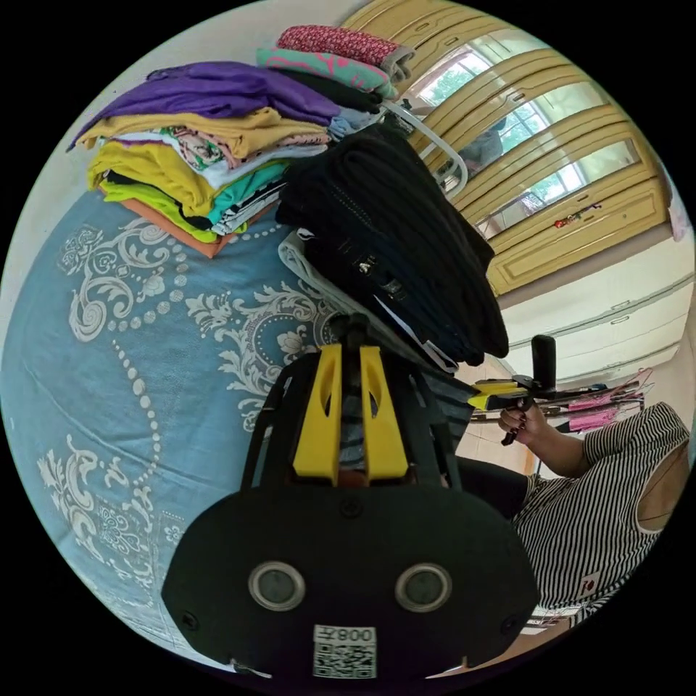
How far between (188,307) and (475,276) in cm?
40.7

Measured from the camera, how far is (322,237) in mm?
230

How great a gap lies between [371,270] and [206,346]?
0.241 m

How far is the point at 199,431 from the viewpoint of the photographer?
0.686 ft

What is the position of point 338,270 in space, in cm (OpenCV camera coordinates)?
(-1.9, -11.8, 27.4)

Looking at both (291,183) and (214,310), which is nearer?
(291,183)

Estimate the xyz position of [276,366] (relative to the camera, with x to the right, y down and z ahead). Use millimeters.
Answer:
(-108, 17, 279)

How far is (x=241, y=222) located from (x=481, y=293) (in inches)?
14.71

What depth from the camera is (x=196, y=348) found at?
0.753 ft

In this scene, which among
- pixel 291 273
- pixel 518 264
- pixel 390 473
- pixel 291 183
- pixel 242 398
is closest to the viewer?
pixel 390 473

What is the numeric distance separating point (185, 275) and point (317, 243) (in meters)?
0.211

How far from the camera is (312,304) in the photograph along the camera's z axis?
1.092ft

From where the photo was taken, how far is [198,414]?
21.4 centimetres

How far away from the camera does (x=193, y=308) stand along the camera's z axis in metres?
0.237

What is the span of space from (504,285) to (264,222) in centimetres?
164.3

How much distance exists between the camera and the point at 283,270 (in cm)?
31.9

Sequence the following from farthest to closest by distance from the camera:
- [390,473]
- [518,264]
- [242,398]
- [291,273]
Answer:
[518,264]
[291,273]
[242,398]
[390,473]

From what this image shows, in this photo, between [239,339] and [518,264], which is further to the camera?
[518,264]

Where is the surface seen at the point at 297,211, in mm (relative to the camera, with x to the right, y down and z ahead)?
(-70, -183, 218)

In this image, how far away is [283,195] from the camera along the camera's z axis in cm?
19.7

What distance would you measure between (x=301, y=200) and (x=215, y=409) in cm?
28.0

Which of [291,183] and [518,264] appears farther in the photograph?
[518,264]

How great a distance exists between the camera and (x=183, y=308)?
228 millimetres
